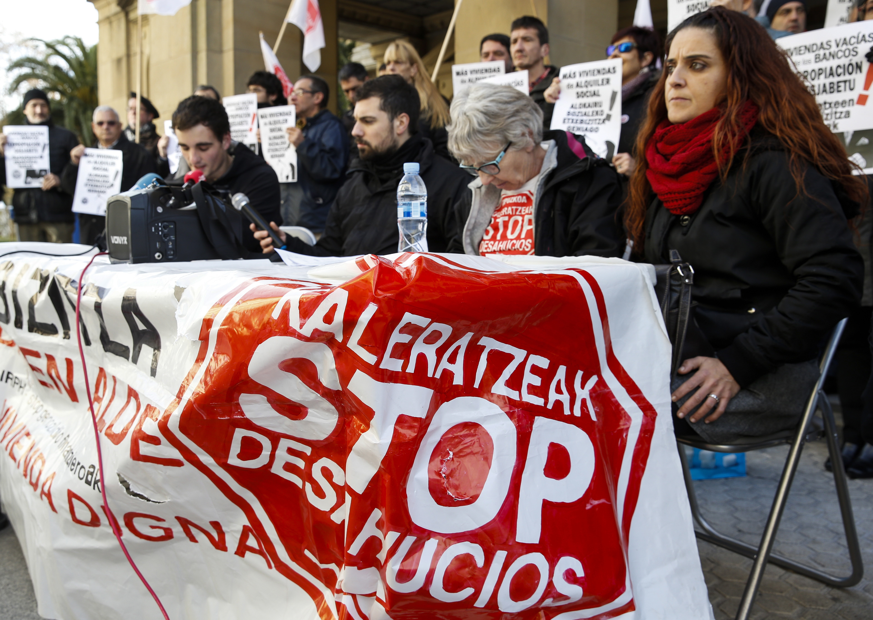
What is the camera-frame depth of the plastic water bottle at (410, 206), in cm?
307.0
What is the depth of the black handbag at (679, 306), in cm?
168.1
